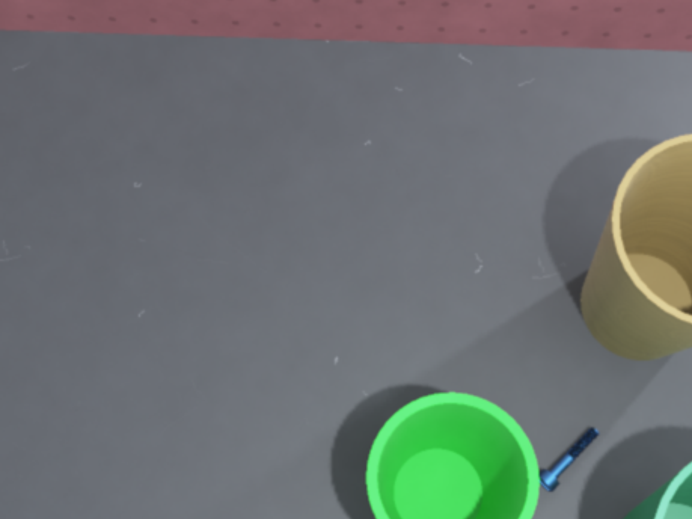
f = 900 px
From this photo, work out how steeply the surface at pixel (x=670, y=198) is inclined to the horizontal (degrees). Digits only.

83

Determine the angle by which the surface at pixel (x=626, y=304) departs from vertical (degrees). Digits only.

7

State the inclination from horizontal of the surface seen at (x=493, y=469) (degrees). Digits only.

79

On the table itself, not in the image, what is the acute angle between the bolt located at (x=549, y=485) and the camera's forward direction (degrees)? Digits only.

48

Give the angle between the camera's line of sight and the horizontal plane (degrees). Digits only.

70

